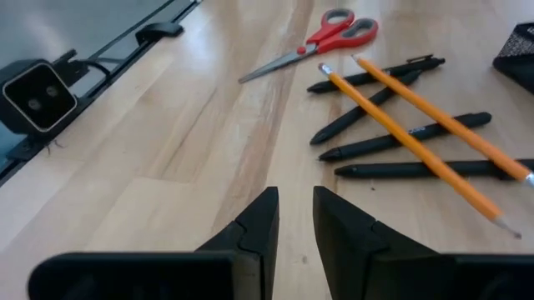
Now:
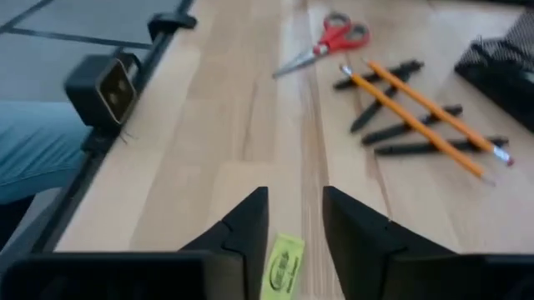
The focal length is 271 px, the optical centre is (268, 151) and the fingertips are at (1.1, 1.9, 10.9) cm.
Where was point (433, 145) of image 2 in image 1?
[427, 168]
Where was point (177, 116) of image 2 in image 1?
[115, 125]
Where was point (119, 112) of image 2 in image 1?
[47, 119]
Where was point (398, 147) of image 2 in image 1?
[370, 167]
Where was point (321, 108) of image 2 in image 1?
[284, 116]
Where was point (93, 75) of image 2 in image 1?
[6, 79]
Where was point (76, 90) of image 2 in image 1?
out of view
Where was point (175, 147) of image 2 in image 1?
[97, 158]
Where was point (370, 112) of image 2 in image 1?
[347, 121]
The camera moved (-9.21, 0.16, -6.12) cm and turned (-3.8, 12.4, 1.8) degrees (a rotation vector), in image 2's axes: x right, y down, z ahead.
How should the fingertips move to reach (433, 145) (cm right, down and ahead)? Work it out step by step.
In image 1: (427, 168)
Lens distortion: small
Corrected for the turn = (427, 168) rotated by (3.8, -12.4, -1.8) degrees = (356, 146)
Parallax in x = 356 - 433 = -77 px
Pixels from centre = 356 - 268 = 88 px
Depth = (focal length * move right - pixels from centre * move ahead) / parallax = (271 * (-9.21) - 88 * (-6.12)) / (-77) = (-2495.91 - (-538.56)) / (-77) = -1957.35 / (-77) = 25.4 cm
Right of the camera ≈ 15.6 cm
Down from the camera ≈ -0.6 cm
From the fingertips = (right, down, depth) - fingertips = (15.6, -0.6, 25.4) - (1.1, 1.9, 10.9) = (14.5, -2.5, 14.5) cm
Between the fingers? no
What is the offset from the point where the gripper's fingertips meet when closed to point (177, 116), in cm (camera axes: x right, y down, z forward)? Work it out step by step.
In image 1: (115, 125)
Lens distortion: small
Corrected for the turn = (115, 125) rotated by (3.8, -12.4, -1.8) degrees = (22, 107)
Parallax in x = 22 - 177 = -155 px
Pixels from centre = 22 - 268 = -246 px
Depth = (focal length * move right - pixels from centre * move ahead) / parallax = (271 * (-9.21) - (-246) * (-6.12)) / (-155) = (-2495.91 - 1505.52) / (-155) = -4001.43 / (-155) = 25.8 cm
Right of the camera = (x - centre x) * depth / focal length = (177 - 268) * 25.8 / 271 = -8.7 cm
Down from the camera = (y - centre y) * depth / focal length = (116 - 151) * 25.8 / 271 = -3.3 cm
From the fingertips = (right, down, depth) - fingertips = (-8.7, -3.3, 25.8) - (1.1, 1.9, 10.9) = (-9.8, -5.2, 14.9) cm
Between the fingers? no
